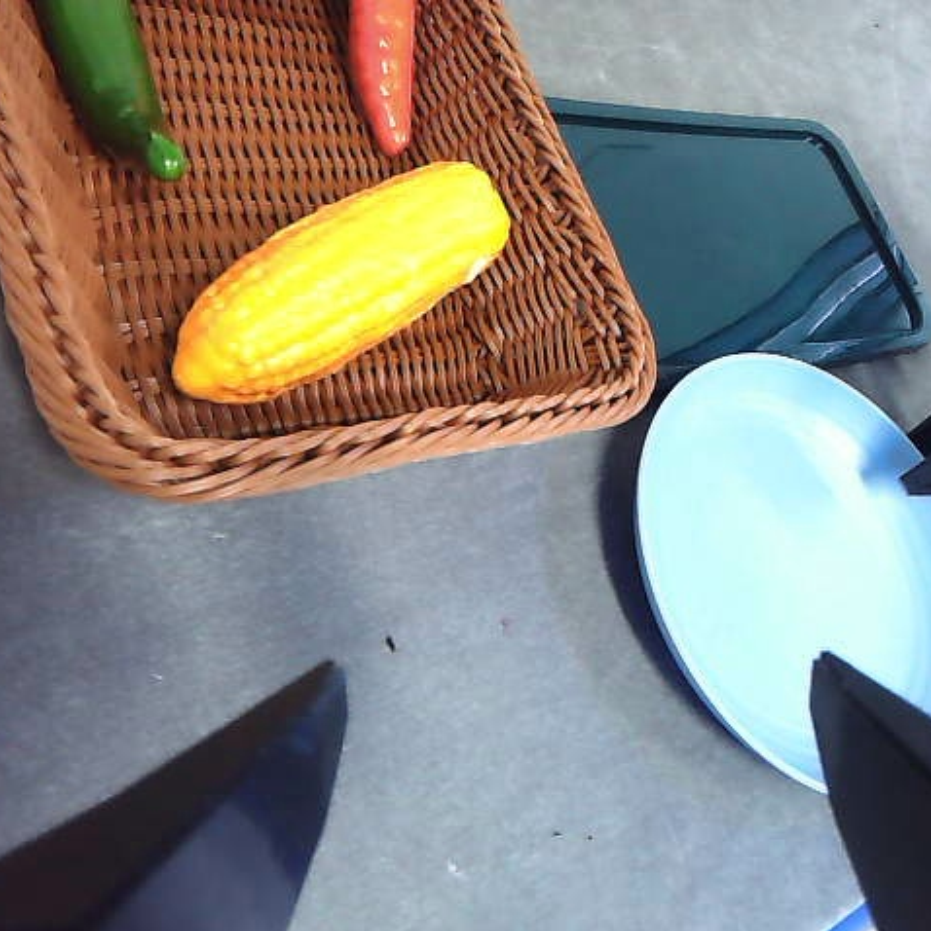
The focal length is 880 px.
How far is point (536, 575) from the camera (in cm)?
33.4
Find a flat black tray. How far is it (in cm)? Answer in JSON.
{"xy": [723, 217], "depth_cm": 48.6}
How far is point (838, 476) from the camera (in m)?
0.448
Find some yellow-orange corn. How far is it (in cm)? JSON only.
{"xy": [341, 281], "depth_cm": 27.9}
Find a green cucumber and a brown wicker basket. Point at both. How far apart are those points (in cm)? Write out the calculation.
Green cucumber: at (111, 78), depth ≈ 28.7 cm
Brown wicker basket: at (390, 439), depth ≈ 25.4 cm
Gap in the image plane ≈ 15.3 cm
Depth gap = 28.7 - 25.4 = 3.3 cm
Distance = √(gap in the image plane² + depth gap²) = √(15.3² + 3.3²) = 15.7 cm
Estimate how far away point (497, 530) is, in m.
0.333
